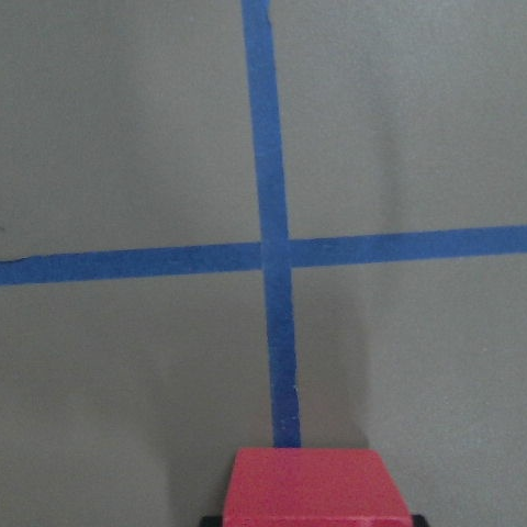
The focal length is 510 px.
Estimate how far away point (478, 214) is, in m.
0.18
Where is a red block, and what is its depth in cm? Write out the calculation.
Pixel: (282, 488)
Edges: (230, 487), (395, 487)
Size in pixels = 395 - 230 = 165 px
Actual size ≈ 5.1 cm
Depth = focal length · actual size / size in pixels = 510 · 5.1 / 165 = 15.8 cm
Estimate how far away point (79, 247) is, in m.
0.18
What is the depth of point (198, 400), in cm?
18.7
